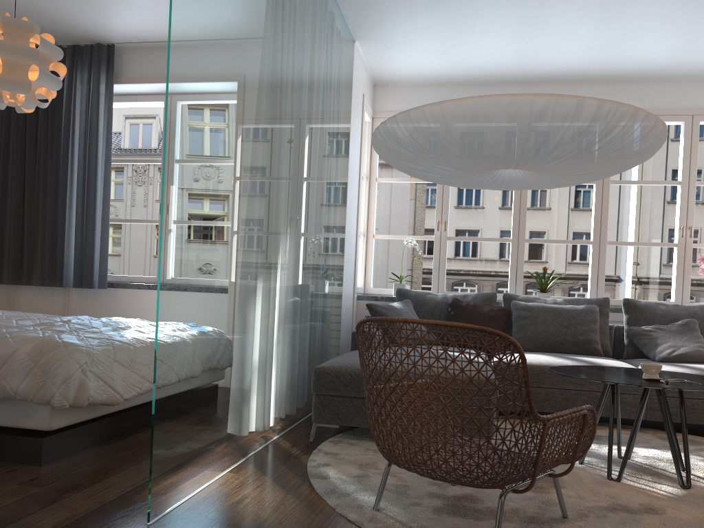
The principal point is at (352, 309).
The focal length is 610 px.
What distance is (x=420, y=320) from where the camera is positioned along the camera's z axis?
1886 millimetres

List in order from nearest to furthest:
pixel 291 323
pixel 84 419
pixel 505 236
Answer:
pixel 84 419 < pixel 291 323 < pixel 505 236

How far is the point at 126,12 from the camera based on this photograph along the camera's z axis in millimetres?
4448

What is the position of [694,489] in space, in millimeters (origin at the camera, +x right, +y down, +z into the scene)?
(1501, 786, 2663)

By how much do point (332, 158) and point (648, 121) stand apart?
215 centimetres

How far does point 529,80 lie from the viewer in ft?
17.7

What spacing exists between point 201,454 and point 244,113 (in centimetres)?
143

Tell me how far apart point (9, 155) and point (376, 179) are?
3.20 m

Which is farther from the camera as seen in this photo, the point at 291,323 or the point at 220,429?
the point at 291,323

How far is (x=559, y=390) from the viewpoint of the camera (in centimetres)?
394

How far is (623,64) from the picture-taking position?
16.3 feet

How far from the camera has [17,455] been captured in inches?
102

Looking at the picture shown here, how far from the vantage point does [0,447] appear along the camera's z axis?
261 cm

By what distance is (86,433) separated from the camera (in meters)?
2.87

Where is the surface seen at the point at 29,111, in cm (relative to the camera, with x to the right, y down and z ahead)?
(-201, -123, 378)

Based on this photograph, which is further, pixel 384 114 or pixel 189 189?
pixel 384 114

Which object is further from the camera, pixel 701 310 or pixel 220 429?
pixel 701 310

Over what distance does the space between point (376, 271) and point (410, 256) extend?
407cm

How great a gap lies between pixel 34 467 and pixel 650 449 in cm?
312

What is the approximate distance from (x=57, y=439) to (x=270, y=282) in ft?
3.93

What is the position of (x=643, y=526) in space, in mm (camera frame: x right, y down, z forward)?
(1040, 776, 2171)

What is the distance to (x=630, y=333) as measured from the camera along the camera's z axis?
14.9 feet

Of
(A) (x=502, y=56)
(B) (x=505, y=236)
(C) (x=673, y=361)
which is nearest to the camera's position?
(C) (x=673, y=361)
